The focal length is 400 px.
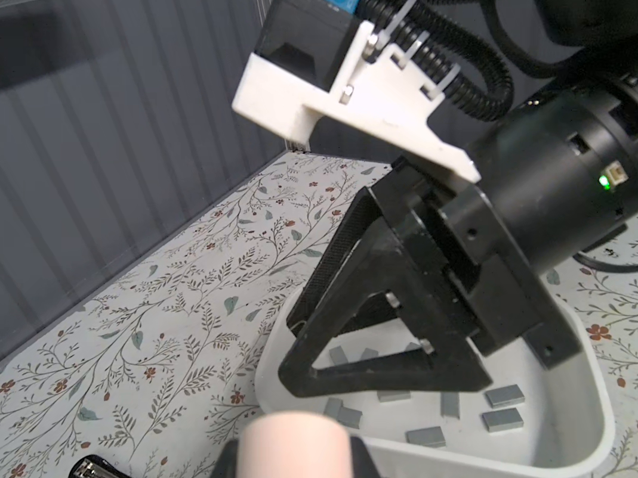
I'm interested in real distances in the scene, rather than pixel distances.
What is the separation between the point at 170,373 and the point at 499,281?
0.389 m

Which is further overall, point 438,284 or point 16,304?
point 16,304

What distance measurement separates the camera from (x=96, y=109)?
556 mm

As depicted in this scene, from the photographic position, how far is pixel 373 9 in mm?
147

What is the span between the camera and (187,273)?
569mm

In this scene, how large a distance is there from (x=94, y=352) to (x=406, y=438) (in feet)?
1.219

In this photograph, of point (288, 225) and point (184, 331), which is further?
point (288, 225)

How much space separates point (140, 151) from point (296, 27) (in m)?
0.568

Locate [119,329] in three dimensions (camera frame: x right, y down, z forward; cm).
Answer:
(-25.5, 10.8, 49.7)

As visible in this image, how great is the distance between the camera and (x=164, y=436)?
372 millimetres

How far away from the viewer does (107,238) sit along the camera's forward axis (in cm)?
60.9

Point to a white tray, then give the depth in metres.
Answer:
(462, 468), 0.261 metres

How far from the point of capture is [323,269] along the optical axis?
201mm

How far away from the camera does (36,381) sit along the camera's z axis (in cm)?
45.0

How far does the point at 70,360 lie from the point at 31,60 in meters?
0.354

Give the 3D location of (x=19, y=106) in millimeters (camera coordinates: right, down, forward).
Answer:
(-378, -156, 479)

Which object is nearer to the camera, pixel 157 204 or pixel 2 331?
pixel 2 331

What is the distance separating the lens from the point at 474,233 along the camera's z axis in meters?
0.129
